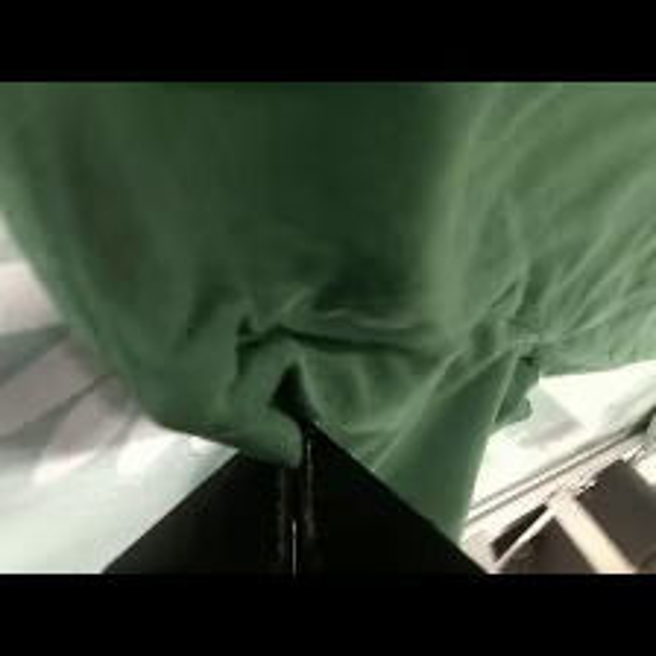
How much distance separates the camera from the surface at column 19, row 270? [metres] 0.099m
